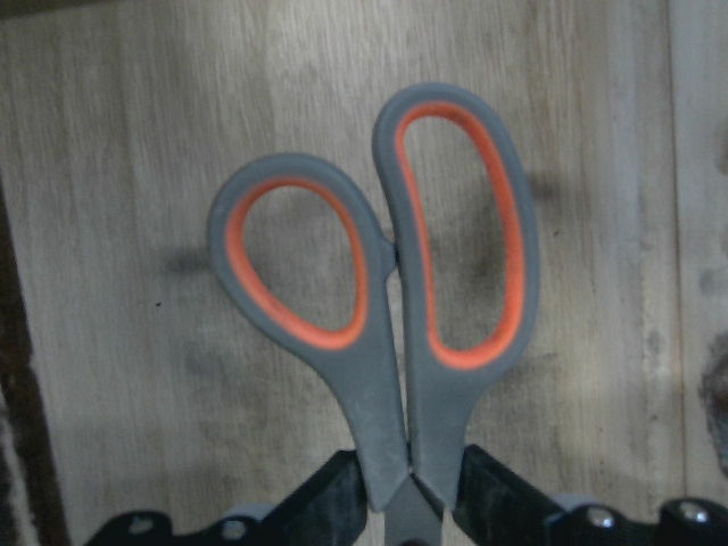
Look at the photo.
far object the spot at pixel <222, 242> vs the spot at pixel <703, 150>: The spot at pixel <703, 150>.
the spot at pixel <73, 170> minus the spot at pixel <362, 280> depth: 5.9 cm.
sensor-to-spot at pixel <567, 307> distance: 17.5 cm.
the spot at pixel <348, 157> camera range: 17.7 cm.
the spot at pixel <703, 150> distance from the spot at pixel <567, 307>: 6.3 cm.
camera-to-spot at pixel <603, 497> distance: 18.1 cm.
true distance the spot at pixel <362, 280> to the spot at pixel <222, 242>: 3.4 cm.
